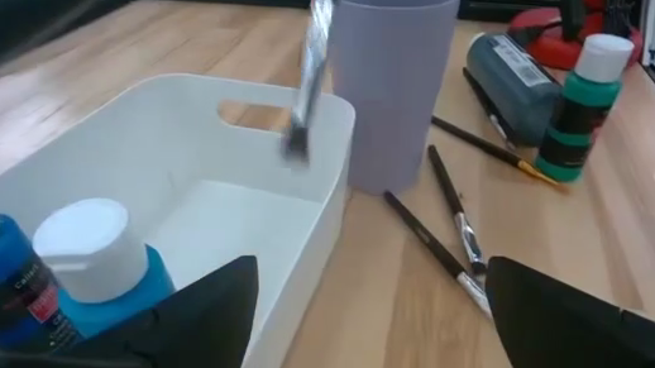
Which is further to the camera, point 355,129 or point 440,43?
point 355,129

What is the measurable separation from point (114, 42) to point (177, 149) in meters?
0.344

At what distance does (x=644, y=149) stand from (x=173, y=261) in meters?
0.372

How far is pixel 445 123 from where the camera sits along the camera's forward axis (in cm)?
35.9

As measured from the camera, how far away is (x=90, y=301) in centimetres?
12.8

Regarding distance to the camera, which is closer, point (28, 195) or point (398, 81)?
point (28, 195)

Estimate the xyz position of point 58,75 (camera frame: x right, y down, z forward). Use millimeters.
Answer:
(-295, -119, 462)

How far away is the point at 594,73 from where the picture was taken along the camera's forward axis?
25.1 cm

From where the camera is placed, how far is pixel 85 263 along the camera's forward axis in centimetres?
11.9

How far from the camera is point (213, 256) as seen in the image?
250 mm

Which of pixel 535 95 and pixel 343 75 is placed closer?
pixel 343 75

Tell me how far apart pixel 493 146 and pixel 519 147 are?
2.5 cm

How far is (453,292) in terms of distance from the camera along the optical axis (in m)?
0.226

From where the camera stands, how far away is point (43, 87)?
44.1cm

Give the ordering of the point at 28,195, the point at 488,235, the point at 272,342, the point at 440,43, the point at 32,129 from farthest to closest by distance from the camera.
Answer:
the point at 32,129, the point at 488,235, the point at 440,43, the point at 28,195, the point at 272,342

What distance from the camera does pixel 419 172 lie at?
0.983ft

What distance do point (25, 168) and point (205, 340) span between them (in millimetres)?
174

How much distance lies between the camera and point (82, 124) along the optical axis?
0.220 metres

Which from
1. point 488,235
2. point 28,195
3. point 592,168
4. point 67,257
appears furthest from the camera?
point 592,168

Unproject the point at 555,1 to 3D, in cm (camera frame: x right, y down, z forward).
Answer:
(32.6, -26.0, 57.5)

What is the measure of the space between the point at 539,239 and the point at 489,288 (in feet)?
0.581

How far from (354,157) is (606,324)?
217 millimetres

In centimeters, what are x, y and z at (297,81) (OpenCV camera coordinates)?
(-3.1, -10.8, 43.7)
